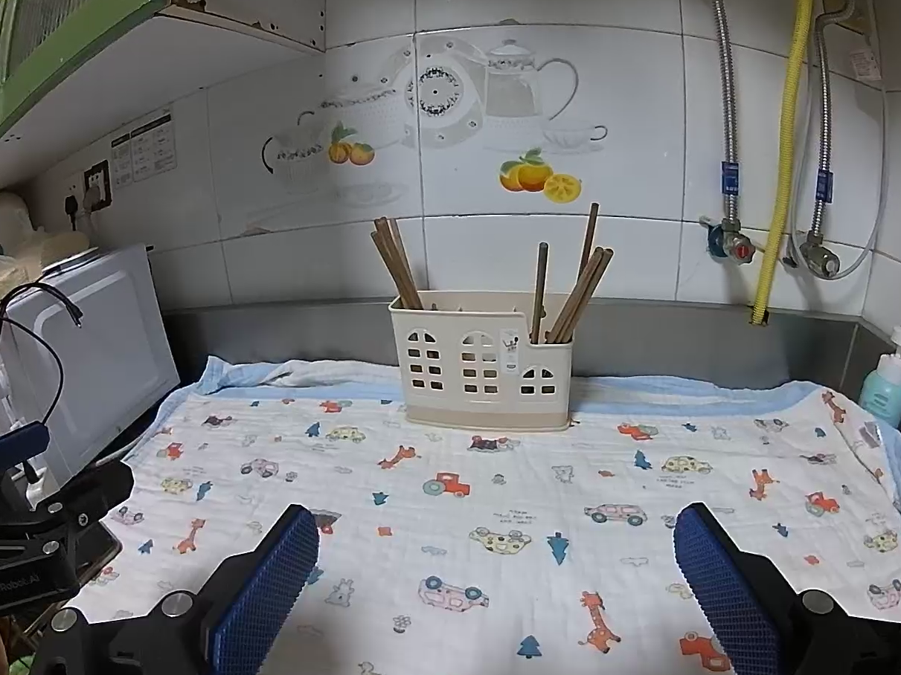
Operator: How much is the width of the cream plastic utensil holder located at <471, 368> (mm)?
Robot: 188 mm
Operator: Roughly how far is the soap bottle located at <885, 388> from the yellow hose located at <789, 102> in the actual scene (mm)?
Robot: 357 mm
